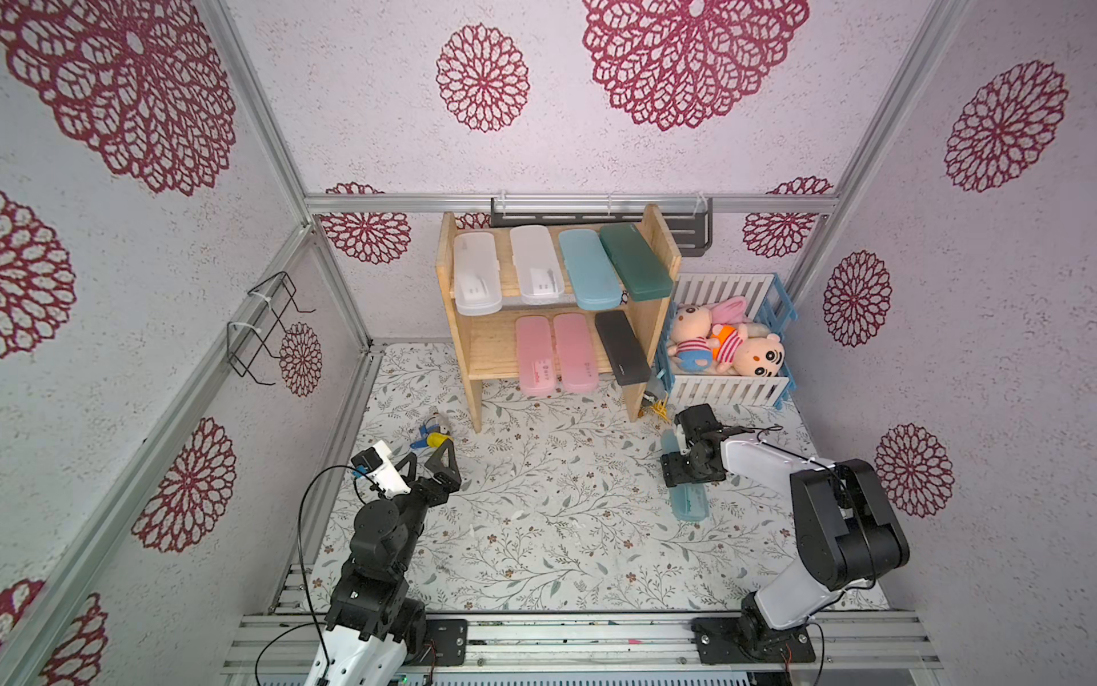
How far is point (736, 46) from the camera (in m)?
0.753
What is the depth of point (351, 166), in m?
0.903
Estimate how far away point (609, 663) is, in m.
0.740
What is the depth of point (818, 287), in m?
1.061
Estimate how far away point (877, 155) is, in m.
0.856
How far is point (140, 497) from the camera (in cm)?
55.6
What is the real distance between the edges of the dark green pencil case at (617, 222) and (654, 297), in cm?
19.6
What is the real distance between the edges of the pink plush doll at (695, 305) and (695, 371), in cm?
16.9
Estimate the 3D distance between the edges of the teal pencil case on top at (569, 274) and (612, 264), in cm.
8.0
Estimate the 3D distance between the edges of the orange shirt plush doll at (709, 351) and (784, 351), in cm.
16.7
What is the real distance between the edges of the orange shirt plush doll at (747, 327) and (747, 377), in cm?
12.6
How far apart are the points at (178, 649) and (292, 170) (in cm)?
88.0
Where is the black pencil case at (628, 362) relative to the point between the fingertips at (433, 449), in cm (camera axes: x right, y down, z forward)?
37.0, -15.8, 13.9
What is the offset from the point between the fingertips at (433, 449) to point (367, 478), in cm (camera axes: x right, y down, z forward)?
-6.4, 2.2, -12.8
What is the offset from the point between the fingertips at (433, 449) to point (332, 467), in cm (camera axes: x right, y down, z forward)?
-8.0, -0.8, -19.5
